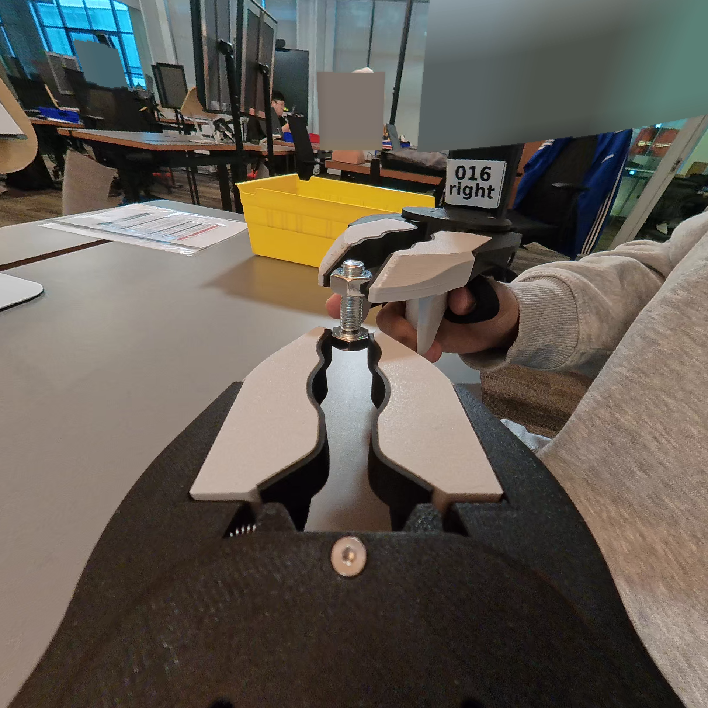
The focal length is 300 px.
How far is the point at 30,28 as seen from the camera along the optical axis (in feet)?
16.211

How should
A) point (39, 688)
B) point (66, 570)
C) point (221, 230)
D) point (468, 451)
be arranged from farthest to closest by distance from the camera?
point (221, 230) → point (66, 570) → point (468, 451) → point (39, 688)

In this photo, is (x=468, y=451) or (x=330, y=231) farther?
(x=330, y=231)

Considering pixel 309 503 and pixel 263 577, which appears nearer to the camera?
pixel 263 577

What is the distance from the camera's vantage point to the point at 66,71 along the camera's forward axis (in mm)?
2394

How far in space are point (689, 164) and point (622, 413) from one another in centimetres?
532.8

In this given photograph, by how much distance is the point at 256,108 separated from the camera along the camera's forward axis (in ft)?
3.975

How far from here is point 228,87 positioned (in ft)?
3.201

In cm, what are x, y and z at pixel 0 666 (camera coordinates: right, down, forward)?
(-13.9, 12.3, 11.7)

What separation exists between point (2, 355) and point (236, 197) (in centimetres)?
344.3

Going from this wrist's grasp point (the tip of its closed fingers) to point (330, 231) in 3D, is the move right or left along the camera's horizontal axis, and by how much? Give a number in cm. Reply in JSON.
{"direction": "left", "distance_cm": 3.2}

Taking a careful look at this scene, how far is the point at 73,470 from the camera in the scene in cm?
18.1

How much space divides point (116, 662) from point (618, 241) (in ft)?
14.569

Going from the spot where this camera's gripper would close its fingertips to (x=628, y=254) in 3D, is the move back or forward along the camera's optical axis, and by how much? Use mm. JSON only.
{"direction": "forward", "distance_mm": 134}

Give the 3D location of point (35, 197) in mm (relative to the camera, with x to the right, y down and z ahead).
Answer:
(-3442, -1694, 3207)

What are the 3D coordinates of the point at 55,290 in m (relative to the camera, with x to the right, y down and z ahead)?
(-0.347, -0.074, 0.345)

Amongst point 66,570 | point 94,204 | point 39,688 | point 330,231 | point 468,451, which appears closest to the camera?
point 39,688

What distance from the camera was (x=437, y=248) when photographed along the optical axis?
5.33 inches

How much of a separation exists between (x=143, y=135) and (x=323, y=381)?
2.955m

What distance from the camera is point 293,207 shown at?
0.424 metres

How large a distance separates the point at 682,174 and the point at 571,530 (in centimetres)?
543.8

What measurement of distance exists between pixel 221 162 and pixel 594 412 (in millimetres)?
2951

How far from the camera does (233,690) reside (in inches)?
1.48

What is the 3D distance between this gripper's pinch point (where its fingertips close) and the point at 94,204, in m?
2.915

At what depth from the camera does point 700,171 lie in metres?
3.410

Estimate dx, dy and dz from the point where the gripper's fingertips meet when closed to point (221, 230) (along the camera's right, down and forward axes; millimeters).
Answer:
(-259, -235, 442)

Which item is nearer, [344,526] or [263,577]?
[263,577]
